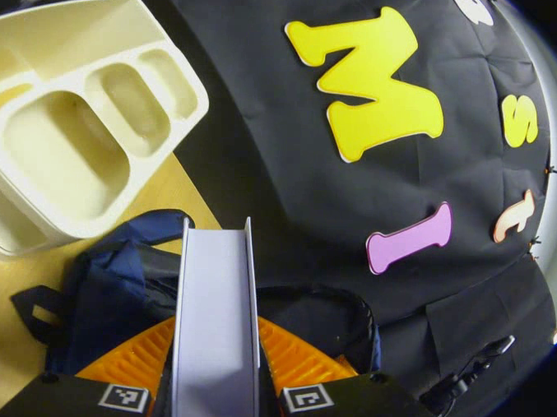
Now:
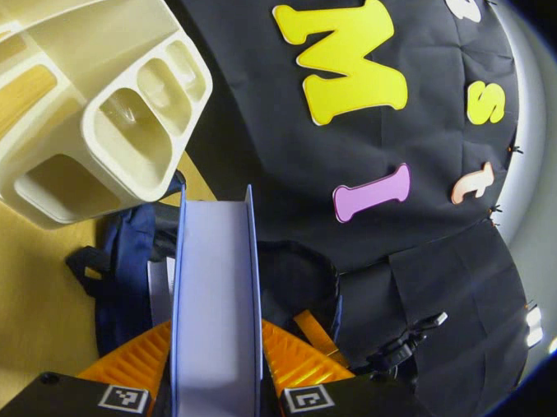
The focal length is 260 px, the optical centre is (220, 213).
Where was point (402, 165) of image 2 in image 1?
[443, 204]
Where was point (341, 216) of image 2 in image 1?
[376, 267]
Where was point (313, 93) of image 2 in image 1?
[339, 123]
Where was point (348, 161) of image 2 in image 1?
[383, 204]
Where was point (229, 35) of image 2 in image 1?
[242, 60]
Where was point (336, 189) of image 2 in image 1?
[369, 237]
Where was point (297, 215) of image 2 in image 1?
[324, 267]
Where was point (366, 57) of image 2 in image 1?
[393, 76]
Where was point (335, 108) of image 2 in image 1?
[365, 140]
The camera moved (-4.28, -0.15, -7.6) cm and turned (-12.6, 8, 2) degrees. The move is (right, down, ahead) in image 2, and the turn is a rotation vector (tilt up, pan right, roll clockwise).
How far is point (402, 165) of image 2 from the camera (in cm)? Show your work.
In image 1: (443, 204)
Lens distortion: too large to triangulate
Estimated depth ~ 63.3 cm
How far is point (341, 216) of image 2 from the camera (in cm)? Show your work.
In image 1: (376, 267)
Lens distortion: too large to triangulate
Estimated depth ~ 76.5 cm
